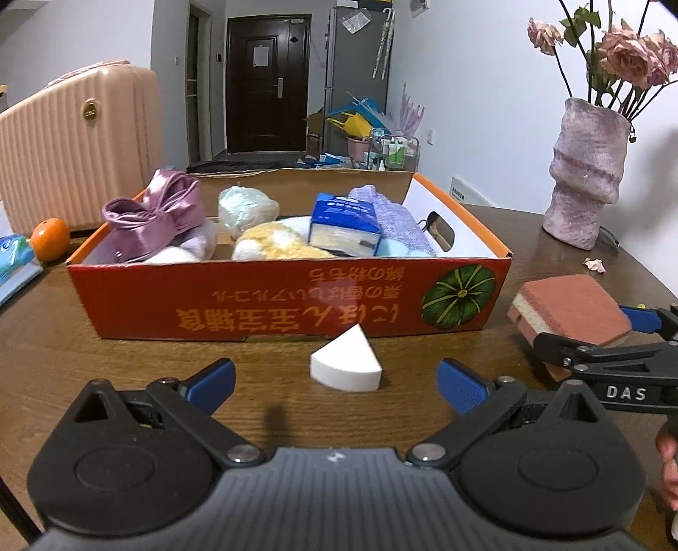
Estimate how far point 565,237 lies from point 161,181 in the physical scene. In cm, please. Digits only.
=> 56.0
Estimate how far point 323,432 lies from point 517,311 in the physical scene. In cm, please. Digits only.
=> 15.4
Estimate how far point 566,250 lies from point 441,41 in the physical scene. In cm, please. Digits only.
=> 154.7
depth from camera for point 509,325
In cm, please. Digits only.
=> 25.0
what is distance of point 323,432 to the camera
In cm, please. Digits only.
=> 16.6
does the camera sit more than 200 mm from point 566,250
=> yep
